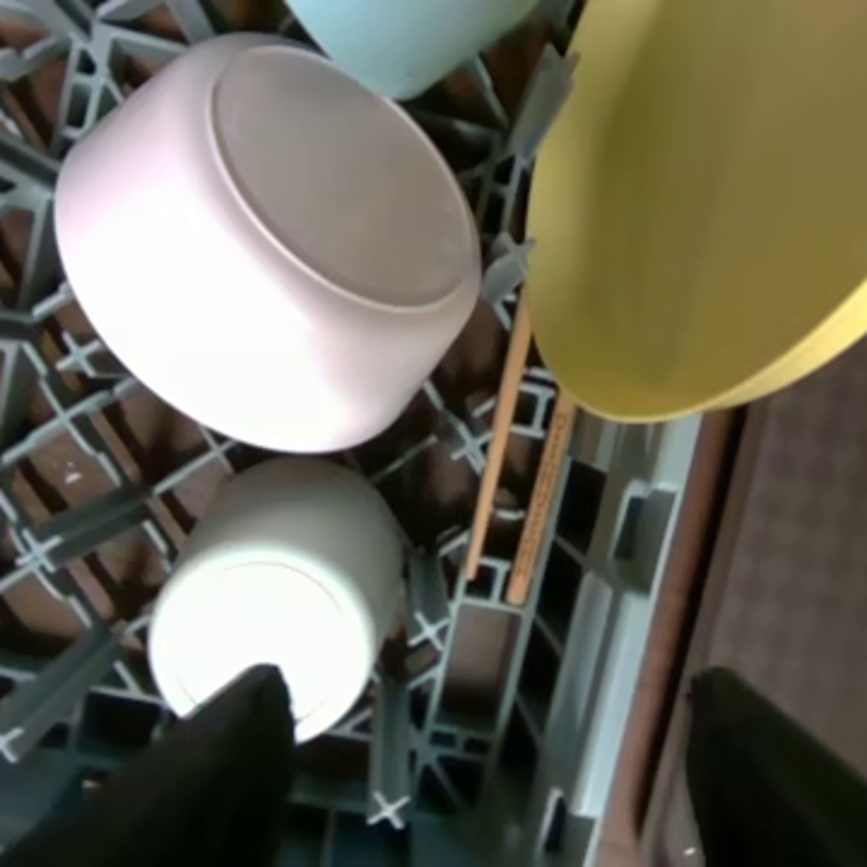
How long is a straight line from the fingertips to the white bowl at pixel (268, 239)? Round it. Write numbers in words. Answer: twelve centimetres
